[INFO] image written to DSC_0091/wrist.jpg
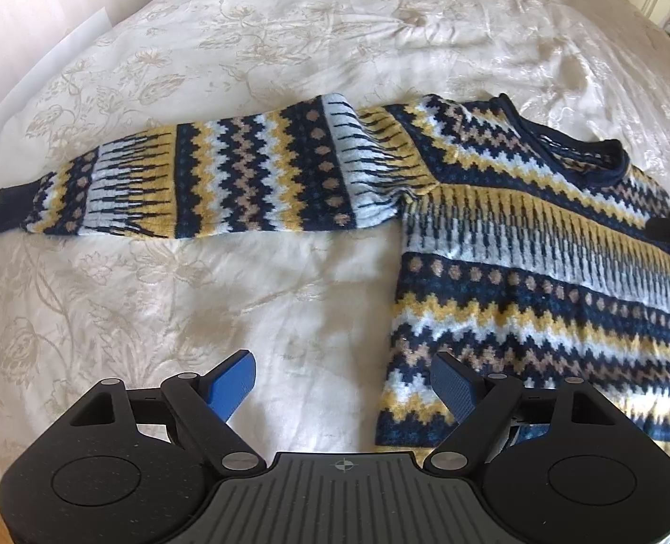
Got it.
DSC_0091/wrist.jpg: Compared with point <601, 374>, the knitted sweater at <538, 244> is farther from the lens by 5.2 centimeters.
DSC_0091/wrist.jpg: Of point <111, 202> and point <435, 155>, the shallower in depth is point <111, 202>.
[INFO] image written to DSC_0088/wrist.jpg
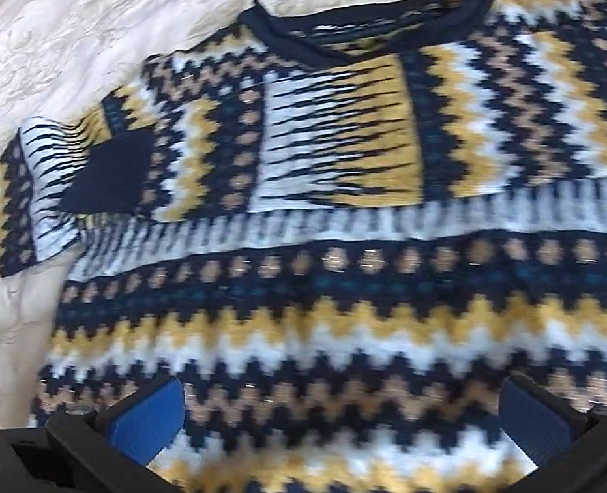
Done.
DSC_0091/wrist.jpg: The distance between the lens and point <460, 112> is 30.5 centimeters.
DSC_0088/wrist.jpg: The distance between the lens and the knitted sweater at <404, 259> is 21.4 centimeters.
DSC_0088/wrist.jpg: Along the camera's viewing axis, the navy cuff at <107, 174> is 30.4 centimeters out.
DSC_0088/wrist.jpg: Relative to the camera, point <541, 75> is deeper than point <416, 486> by 8.3 centimeters.
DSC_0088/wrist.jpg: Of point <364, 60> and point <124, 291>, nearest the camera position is point <124, 291>.
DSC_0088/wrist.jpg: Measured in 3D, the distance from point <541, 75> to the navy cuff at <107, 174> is 27.8 centimeters.
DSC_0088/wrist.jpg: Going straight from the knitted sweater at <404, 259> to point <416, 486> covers 10.0 centimeters.
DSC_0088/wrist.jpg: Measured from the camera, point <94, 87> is 38.5 centimeters away.
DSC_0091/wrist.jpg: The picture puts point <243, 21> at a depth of 39.2 centimeters.
